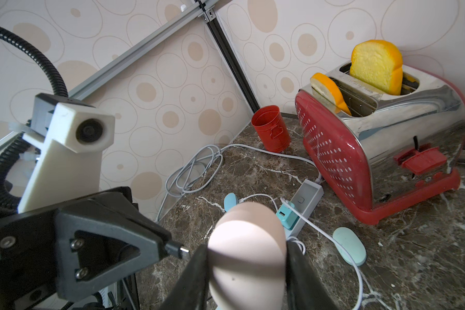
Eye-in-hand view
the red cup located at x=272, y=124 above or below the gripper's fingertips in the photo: Above.
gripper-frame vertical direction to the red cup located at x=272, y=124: Down.
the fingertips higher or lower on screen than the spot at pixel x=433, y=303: Higher.
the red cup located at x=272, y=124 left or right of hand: Right.
